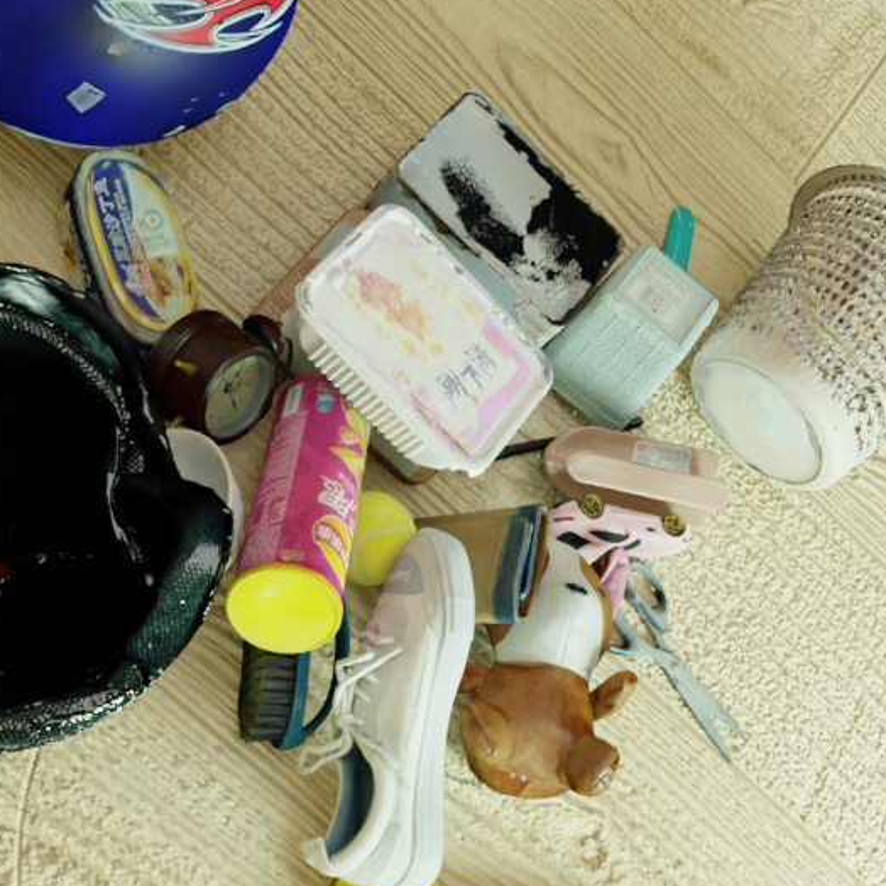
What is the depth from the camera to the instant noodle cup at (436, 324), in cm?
106.6
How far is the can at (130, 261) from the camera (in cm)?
107.0
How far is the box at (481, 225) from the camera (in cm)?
115.9
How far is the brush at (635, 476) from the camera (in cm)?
119.0
